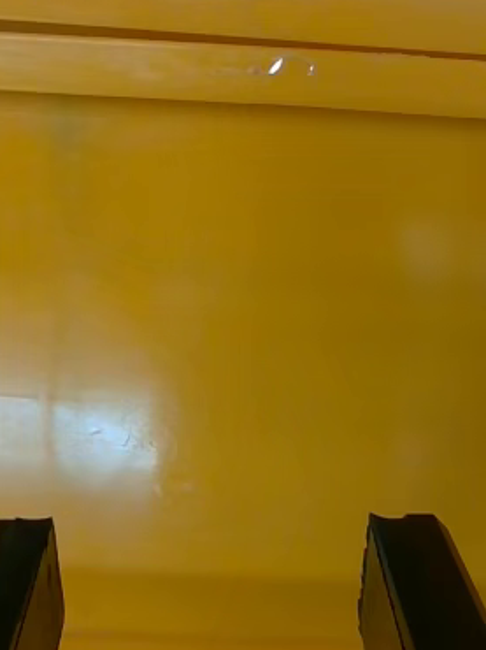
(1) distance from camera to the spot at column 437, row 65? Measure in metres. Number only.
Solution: 0.172
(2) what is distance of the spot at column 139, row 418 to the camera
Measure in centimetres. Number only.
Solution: 29.8
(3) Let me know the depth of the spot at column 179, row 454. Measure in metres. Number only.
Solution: 0.307
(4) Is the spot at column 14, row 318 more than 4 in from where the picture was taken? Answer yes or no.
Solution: Yes
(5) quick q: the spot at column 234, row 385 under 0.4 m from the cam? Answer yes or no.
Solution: Yes
